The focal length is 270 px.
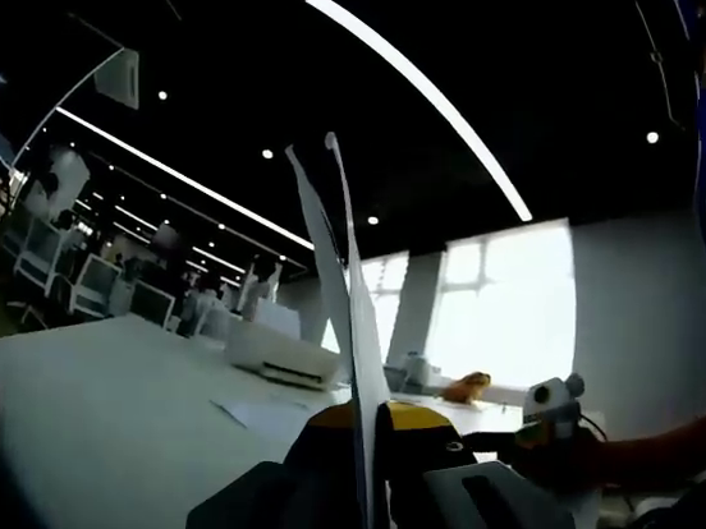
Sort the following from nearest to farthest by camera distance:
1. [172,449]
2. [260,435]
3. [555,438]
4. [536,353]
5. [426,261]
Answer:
[172,449]
[555,438]
[260,435]
[536,353]
[426,261]

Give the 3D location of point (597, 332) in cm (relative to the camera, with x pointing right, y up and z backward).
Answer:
(200.9, -54.3, -148.0)

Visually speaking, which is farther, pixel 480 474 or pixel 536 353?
pixel 536 353

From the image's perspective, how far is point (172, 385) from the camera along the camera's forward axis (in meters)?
0.302

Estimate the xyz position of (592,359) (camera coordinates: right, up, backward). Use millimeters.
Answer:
(1922, -752, -1423)

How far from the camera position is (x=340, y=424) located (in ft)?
0.260

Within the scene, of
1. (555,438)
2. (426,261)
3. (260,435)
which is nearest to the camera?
(555,438)

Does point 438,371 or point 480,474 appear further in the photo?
point 438,371

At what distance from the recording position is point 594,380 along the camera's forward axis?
1333mm

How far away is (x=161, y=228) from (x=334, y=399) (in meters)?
2.891

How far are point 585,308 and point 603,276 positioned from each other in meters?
0.350

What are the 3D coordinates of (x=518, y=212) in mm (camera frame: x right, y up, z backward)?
(1607, 528, -2252)

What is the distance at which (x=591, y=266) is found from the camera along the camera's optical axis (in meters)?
1.755

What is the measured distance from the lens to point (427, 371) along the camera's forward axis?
236.8 centimetres

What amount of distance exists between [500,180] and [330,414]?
2.411 m

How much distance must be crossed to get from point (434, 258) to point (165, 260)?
3.426 m

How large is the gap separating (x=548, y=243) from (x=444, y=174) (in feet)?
4.507

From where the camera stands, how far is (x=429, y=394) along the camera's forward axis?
223.2 centimetres

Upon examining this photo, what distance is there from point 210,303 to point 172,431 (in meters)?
2.361

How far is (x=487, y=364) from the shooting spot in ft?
7.403

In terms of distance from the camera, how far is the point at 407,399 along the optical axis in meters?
1.207

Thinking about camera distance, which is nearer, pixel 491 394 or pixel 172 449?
pixel 172 449

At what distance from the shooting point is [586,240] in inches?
74.15
